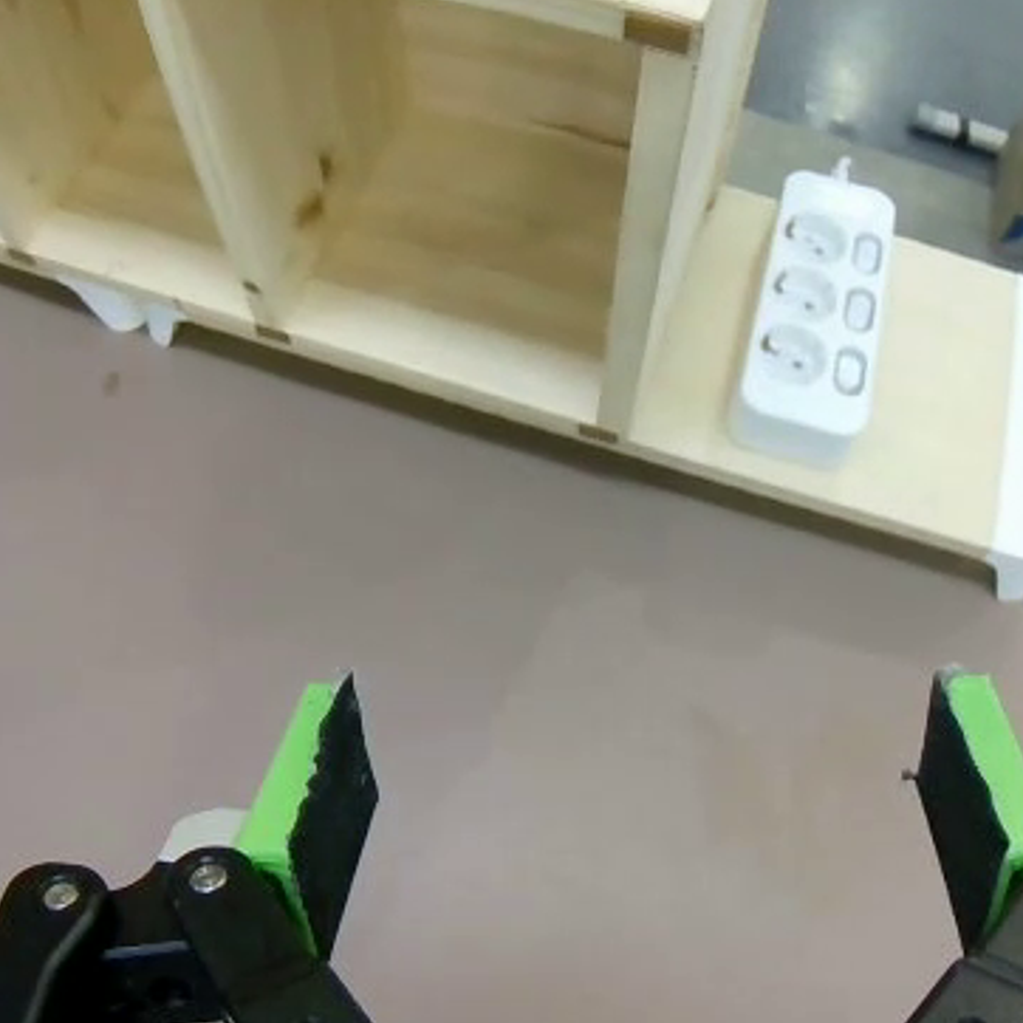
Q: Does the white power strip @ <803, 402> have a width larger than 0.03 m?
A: yes
